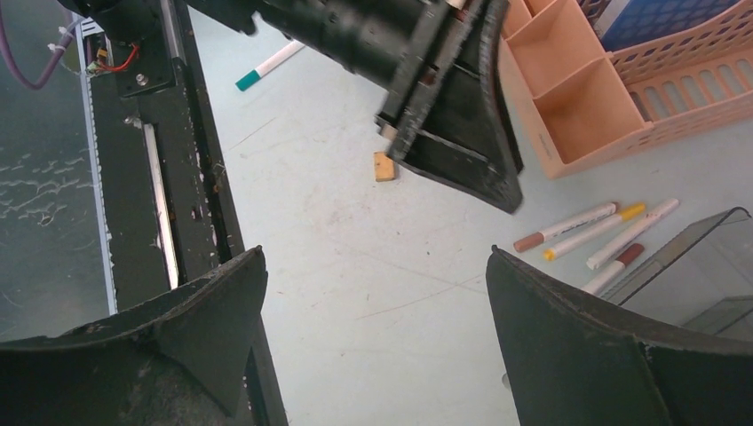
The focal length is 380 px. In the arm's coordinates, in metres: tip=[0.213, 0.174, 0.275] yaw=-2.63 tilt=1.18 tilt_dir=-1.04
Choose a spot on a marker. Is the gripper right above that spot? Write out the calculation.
Marker: at (563, 248)
Where the gripper would land: (387, 301)
Offset right in the picture ≈ 0.186 m
Offset up in the picture ≈ 0.054 m
Picture right, in the arm's axes = (cos(yaw), sin(yaw)) = (cos(-2.63), sin(-2.63)) = (-0.872, -0.490)
Picture up, in the arm's axes = (-sin(yaw), cos(yaw)) = (0.490, -0.872)
Move = offset right × picture right + offset up × picture up = 0.186 × (-0.872, -0.490) + 0.054 × (0.490, -0.872) = (-0.136, -0.138) m
New position = tip + move = (0.213, 0.174) + (-0.136, -0.138) = (0.077, 0.036) m
Length of the move = √((-0.136)² + (-0.138)²) = 0.194 m
Lined up (within 0.02 m)? 0.194 ≥ 0.02, so no
